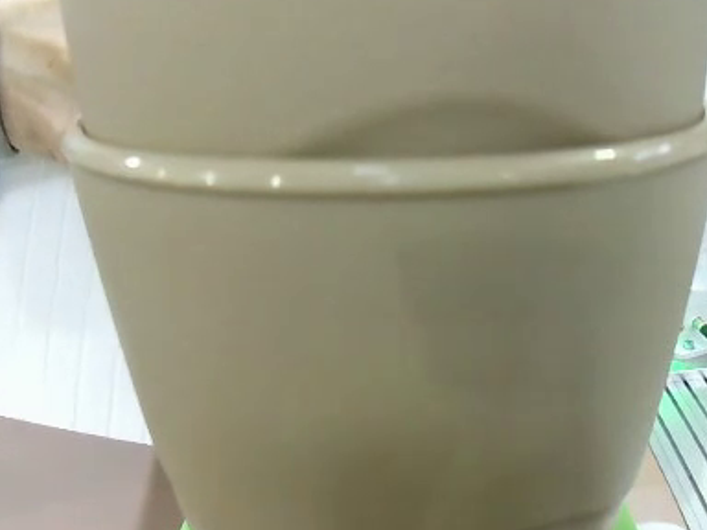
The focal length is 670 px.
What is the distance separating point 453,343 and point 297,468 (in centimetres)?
2.3

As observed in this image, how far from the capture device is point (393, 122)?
0.055 meters

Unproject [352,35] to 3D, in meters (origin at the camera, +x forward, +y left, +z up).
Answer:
(0.052, 0.000, 0.019)

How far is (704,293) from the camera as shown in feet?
2.582

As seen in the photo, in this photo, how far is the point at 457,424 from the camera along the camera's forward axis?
6.6 cm

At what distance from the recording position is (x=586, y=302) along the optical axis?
6.2 cm

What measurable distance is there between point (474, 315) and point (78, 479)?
510mm

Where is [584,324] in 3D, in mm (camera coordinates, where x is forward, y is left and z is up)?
(64, -23, -6)

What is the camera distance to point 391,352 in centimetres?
6.2

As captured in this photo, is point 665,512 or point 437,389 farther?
point 665,512

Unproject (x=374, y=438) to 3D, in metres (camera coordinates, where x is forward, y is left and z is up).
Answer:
(0.067, -0.002, -0.018)

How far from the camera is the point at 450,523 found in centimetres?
7.3

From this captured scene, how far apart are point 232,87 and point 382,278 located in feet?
0.069

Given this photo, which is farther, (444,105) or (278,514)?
(278,514)

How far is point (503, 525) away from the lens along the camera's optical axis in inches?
2.93

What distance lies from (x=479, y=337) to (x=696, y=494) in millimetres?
658

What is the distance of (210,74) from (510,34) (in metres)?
0.026

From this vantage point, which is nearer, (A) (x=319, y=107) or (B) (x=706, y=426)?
(A) (x=319, y=107)

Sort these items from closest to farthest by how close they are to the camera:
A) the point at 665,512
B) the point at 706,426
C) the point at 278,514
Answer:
the point at 278,514
the point at 665,512
the point at 706,426

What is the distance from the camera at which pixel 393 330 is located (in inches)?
2.40

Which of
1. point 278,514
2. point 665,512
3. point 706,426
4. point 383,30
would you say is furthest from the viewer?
point 706,426

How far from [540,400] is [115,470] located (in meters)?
0.500

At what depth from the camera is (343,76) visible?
54 mm
